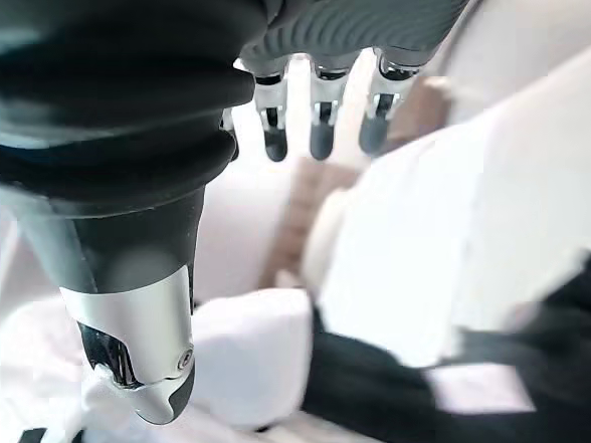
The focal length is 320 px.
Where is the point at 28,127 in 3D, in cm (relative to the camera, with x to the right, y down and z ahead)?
(-3.7, -1.3, 4.3)

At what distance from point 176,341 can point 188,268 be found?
0.024 m

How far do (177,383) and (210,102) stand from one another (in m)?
0.080

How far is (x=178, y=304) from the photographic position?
7.6cm

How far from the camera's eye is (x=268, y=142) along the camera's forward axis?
183 mm

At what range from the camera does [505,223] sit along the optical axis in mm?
561

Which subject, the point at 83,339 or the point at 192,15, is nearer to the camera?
the point at 192,15

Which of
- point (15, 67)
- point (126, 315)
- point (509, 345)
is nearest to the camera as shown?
point (15, 67)

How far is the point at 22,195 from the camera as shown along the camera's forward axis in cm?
4.6

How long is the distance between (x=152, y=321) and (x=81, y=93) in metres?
0.052

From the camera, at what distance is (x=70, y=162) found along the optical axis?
4.8 cm

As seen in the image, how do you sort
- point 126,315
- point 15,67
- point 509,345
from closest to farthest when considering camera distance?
point 15,67, point 126,315, point 509,345

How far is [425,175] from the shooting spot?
0.916 metres

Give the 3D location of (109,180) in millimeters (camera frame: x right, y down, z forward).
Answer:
(-29, -6, 49)

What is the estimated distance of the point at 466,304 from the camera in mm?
562

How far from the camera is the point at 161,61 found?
4.8 cm

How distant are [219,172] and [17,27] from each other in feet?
0.118

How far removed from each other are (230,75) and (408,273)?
79.0 centimetres

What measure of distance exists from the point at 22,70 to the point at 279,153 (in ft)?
0.497

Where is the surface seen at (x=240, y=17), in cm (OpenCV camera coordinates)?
(-0.9, -3.5, 5.6)

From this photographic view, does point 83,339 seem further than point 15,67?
Yes

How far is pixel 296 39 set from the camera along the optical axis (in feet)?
0.301

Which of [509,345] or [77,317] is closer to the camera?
[77,317]
